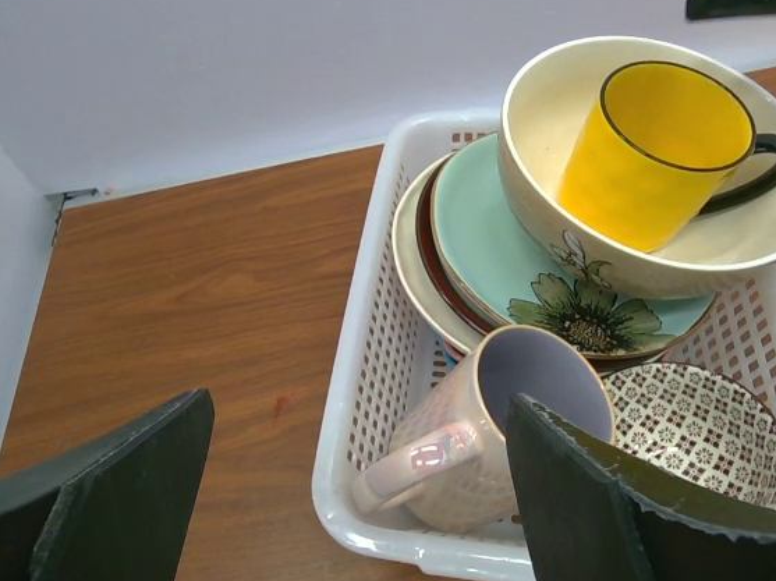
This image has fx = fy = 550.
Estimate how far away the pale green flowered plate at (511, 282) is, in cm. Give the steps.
Physical span ≈ 17.7 cm
Opposite edges: (434, 186), (659, 350)
Span in the image = √((659 − 434)² + (350 − 186)²) = 278 px
Distance from the camera = focal length × physical span ÷ span in the image = 550 × 17.7 ÷ 278 = 35.0 cm
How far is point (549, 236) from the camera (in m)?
0.293
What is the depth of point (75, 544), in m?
0.083
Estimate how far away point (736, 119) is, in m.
0.310
